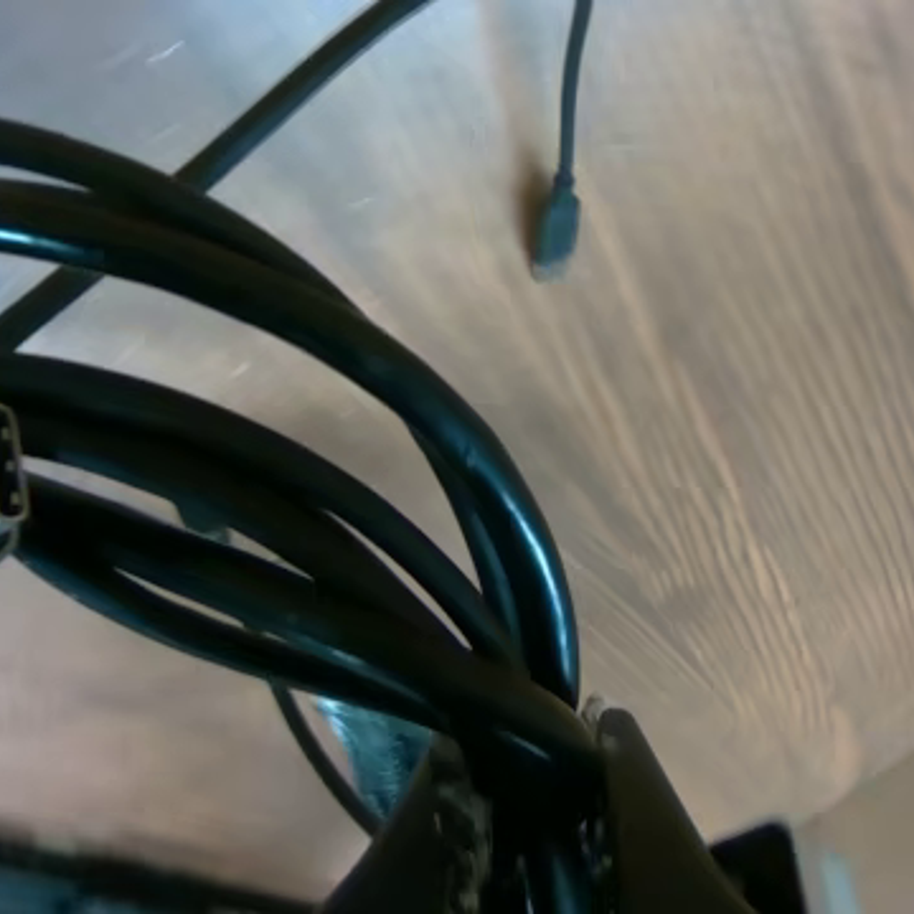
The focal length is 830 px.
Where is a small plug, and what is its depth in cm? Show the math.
Location: (559, 211)
Opposite edges: (549, 279), (566, 176)
Span in pixels = √((566 - 549)² + (279 - 176)²) = 104 px
True span ≈ 3.7 cm
Depth = focal length × true span / span in pixels = 830 × 3.7 / 104 = 29.5 cm
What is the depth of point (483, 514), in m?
0.087
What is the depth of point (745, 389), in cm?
38.0
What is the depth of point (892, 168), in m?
0.330
